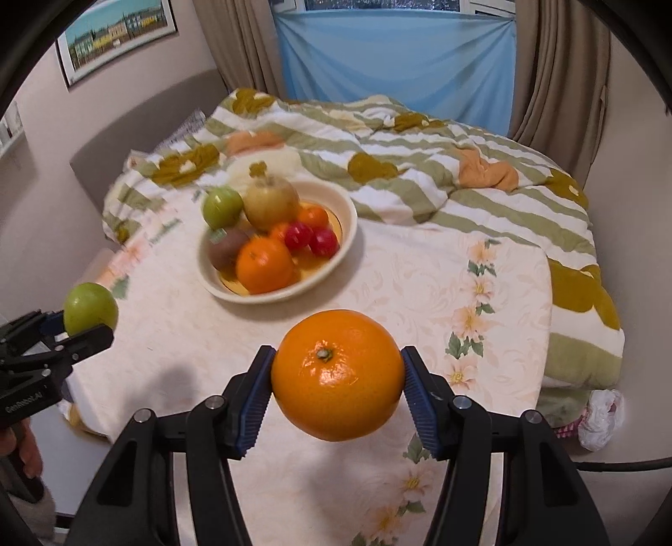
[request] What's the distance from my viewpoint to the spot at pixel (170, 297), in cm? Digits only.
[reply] 29.4
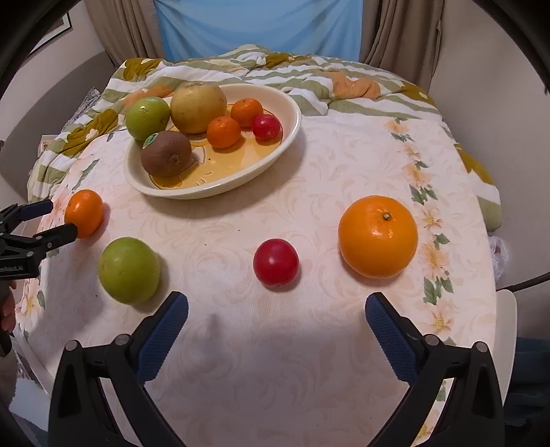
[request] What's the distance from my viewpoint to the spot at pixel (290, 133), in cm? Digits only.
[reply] 17.6
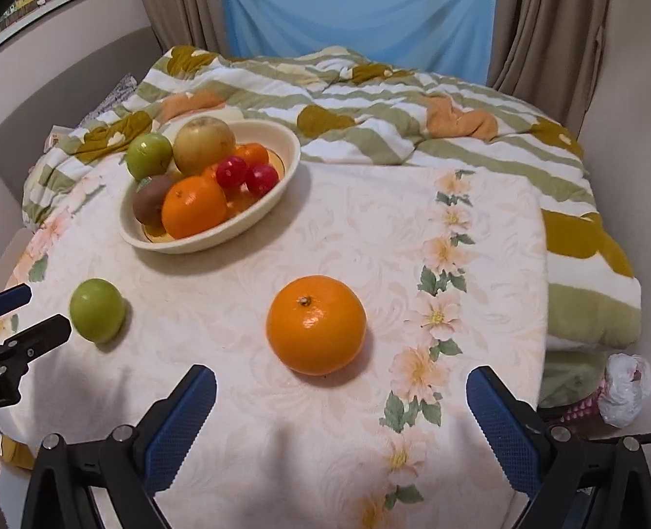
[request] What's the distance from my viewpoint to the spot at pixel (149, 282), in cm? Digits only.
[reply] 23.7
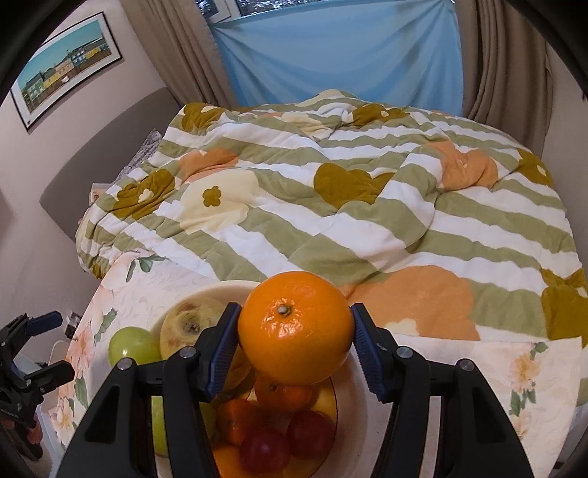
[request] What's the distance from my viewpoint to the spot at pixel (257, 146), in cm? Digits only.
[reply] 70.5
